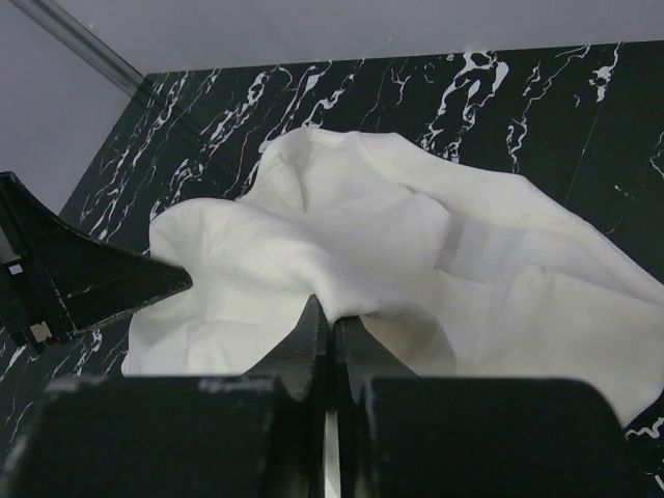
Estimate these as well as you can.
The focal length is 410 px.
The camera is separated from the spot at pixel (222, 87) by 471 millimetres.
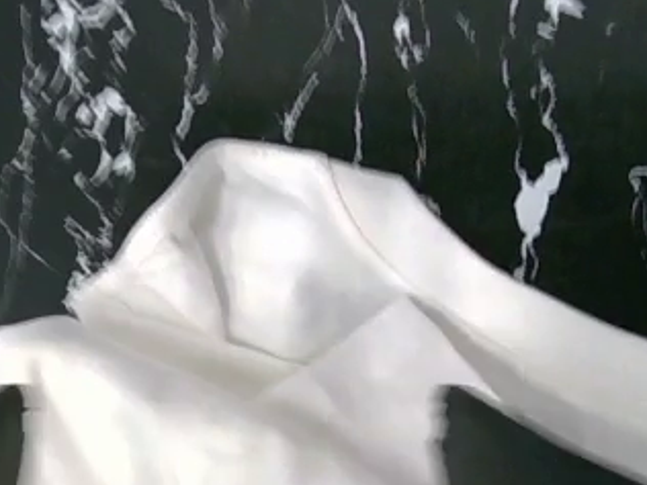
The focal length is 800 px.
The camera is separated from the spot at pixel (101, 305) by 316 millimetres.
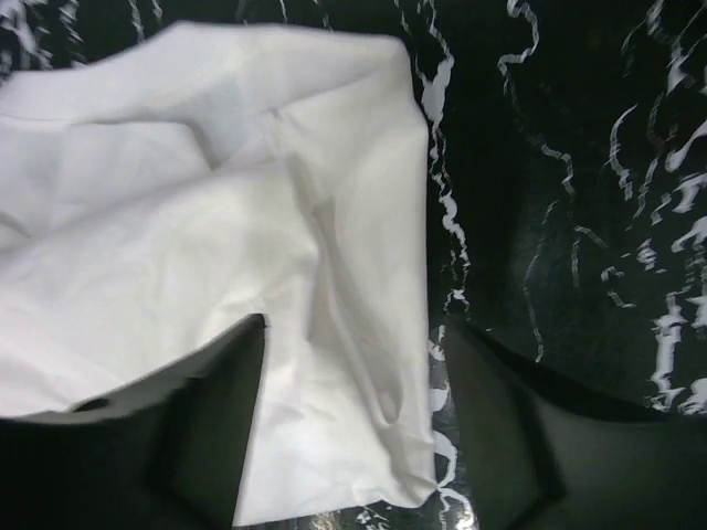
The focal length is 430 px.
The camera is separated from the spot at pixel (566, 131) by 196 millimetres.
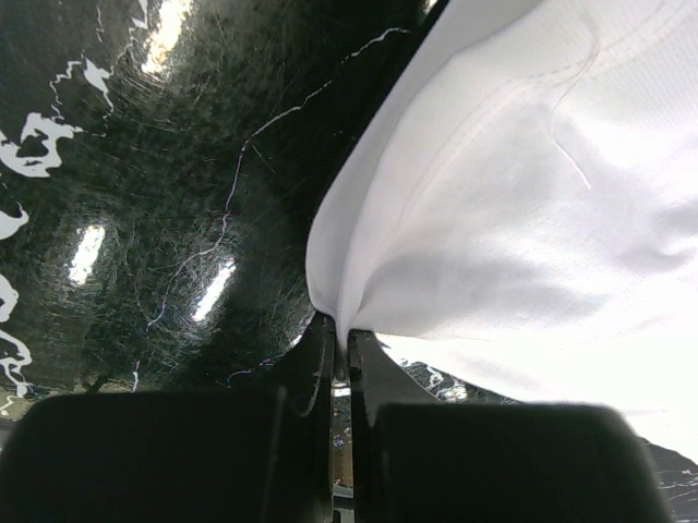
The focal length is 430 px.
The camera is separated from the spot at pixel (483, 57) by 86 millimetres.
